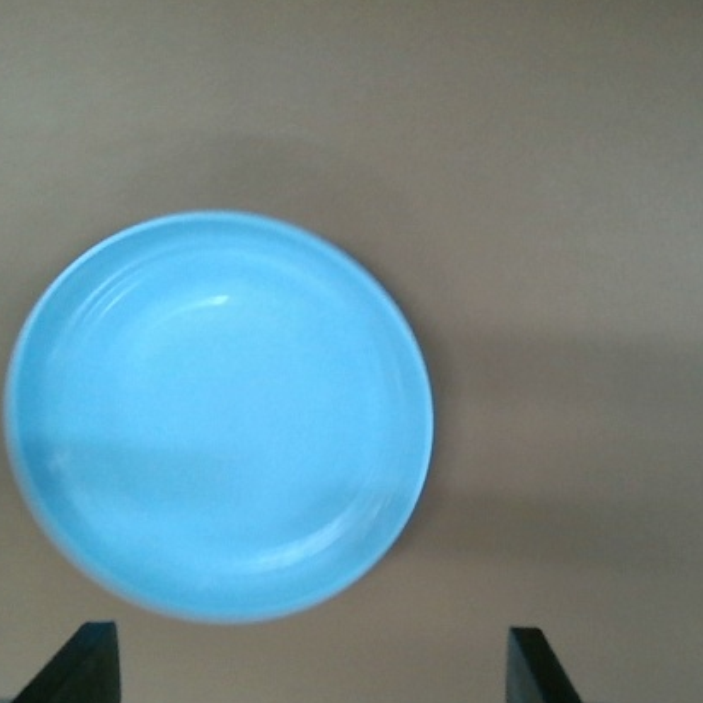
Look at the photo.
[INFO] the blue plate at (x=219, y=420) - width: 0.202 m
[INFO] the blue plate at (x=219, y=420) z distance from camera: 0.330 m
